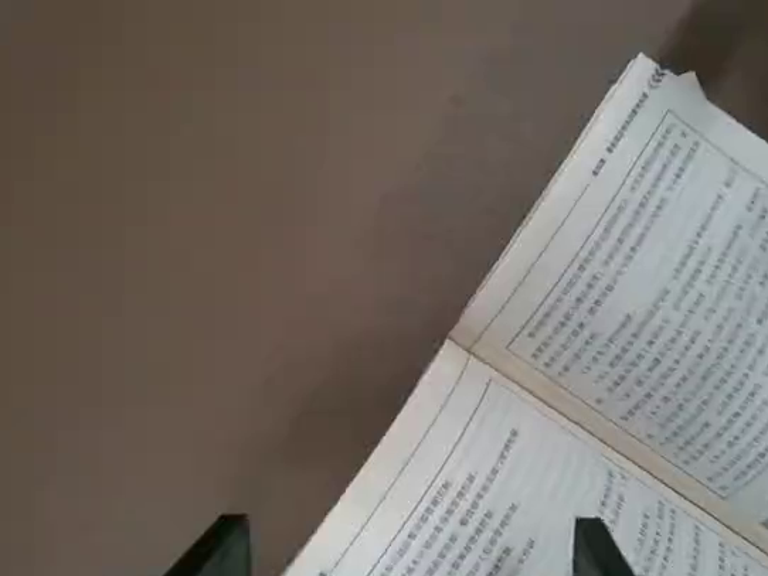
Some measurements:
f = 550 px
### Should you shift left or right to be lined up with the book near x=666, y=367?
Right.

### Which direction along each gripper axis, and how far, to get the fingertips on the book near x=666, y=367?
Right: 10.0 centimetres, up: 3.3 centimetres and forward: 8.0 centimetres.

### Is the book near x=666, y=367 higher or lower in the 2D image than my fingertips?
Higher.

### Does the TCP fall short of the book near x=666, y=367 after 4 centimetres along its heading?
Yes.

